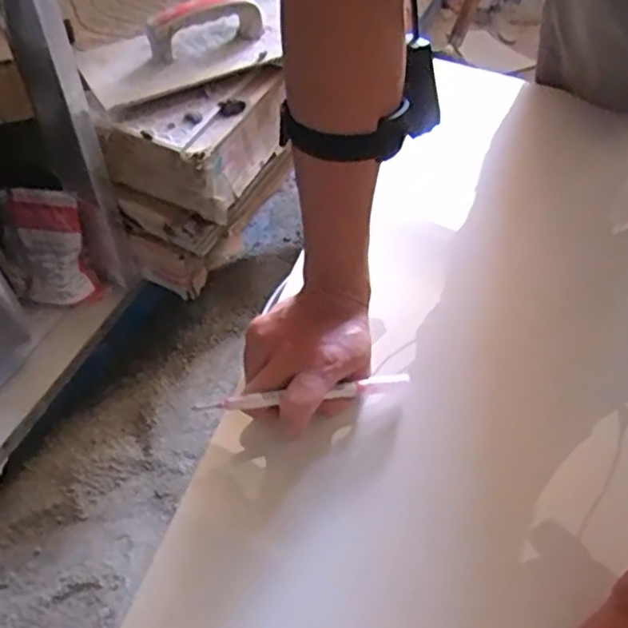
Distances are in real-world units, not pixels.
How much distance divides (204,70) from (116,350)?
493 mm

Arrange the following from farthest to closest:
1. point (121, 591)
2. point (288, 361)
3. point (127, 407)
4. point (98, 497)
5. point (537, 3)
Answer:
point (537, 3), point (127, 407), point (98, 497), point (121, 591), point (288, 361)

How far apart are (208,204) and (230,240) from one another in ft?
0.37

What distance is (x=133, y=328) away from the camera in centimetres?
111.2

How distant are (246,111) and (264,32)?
0.448 feet

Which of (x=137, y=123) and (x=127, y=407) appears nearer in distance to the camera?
(x=137, y=123)

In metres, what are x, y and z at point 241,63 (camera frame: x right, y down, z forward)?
(-0.101, -0.350, 0.884)

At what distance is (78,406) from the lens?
1.03 meters

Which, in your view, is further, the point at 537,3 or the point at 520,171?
the point at 537,3

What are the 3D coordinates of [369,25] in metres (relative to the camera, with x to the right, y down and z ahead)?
(0.034, -0.175, 0.384)

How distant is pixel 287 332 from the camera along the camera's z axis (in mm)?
466

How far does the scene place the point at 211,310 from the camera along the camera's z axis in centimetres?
110.7

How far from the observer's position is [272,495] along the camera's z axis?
0.46m

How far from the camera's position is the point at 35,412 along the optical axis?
0.88m

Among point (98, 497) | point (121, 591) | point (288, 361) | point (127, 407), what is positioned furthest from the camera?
point (127, 407)

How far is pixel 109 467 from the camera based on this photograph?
2.930 ft

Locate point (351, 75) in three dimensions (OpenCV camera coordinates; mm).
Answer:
(23, -150, 399)

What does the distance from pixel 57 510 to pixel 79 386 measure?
9.51 inches

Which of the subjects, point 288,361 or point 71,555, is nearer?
point 288,361

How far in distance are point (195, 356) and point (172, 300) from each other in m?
0.15

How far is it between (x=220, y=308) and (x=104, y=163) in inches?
14.04

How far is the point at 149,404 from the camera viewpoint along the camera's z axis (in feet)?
3.13

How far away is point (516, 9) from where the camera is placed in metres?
1.96
